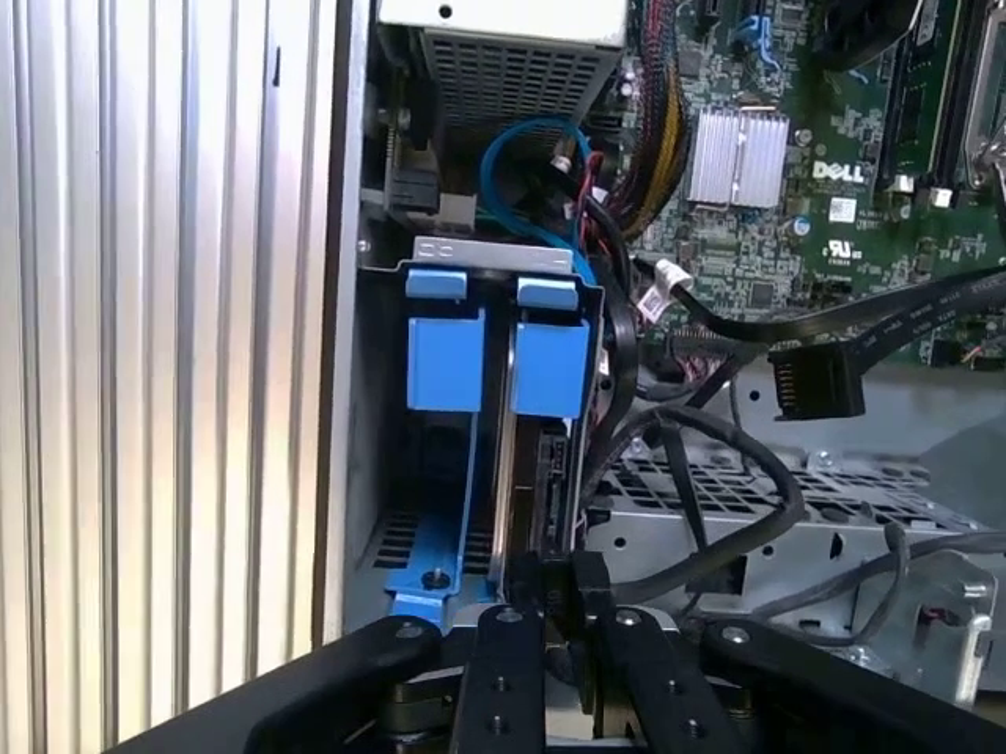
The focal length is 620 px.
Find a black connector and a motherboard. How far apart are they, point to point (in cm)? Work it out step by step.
Black connector: pixel (819, 380), depth ≈ 11.3 cm
Motherboard: pixel (871, 215), depth ≈ 30.8 cm
Gap in the image plane ≈ 15.1 cm
Depth gap = 30.8 - 11.3 = 19.5 cm
Distance = sqrt(gap in the image plane^2 + depth gap^2) = sqrt(15.1^2 + 19.5^2) = 24.7 cm
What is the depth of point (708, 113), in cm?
29.1
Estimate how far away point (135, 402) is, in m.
0.32
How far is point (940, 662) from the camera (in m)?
0.20
